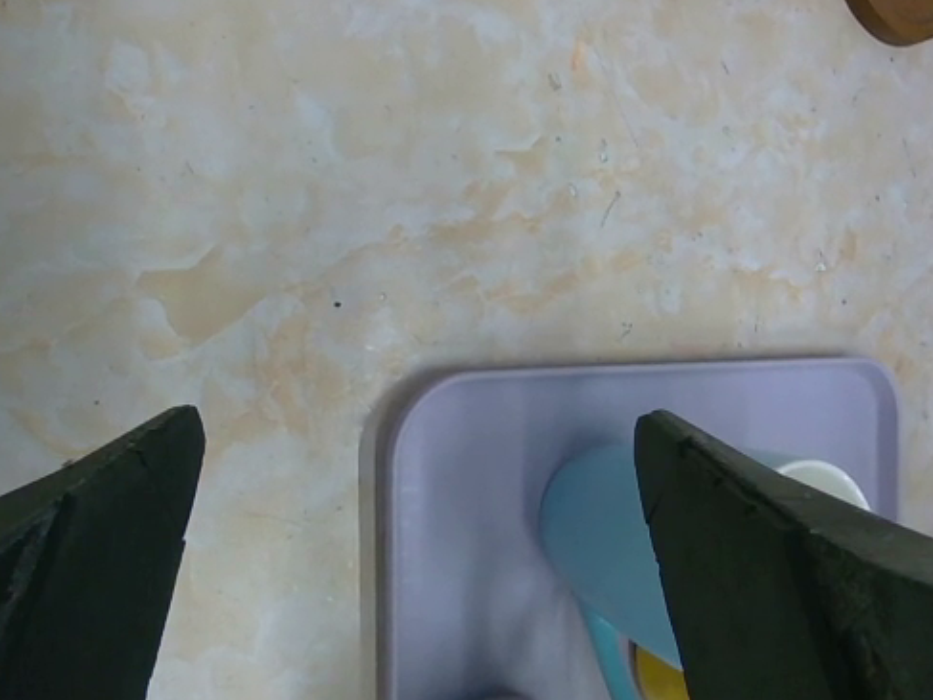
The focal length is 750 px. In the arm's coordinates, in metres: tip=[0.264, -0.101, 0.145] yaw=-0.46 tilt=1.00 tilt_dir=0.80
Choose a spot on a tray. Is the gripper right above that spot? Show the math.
Tray: pixel (477, 620)
Going straight down, the gripper lands at: (267, 406)
Gap right in the picture ≈ 0.089 m
Gap up in the picture ≈ -0.090 m
Picture right, in the arm's axes = (cos(yaw), sin(yaw)) = (cos(-0.46), sin(-0.46)) = (0.896, -0.444)
Picture up, in the arm's axes = (-sin(yaw), cos(yaw)) = (0.444, 0.896)
Move = gap right × picture right + gap up × picture up = 0.089 × (0.896, -0.444) + (-0.090) × (0.444, 0.896) = (0.040, -0.120) m
Goal = tip + move = (0.264, -0.101) + (0.040, -0.120) = (0.304, -0.221) m
Distance to move = √(0.040² + (-0.120)²) = 0.126 m
Lined up (within 0.02 m)? 0.126 ≥ 0.02, so no
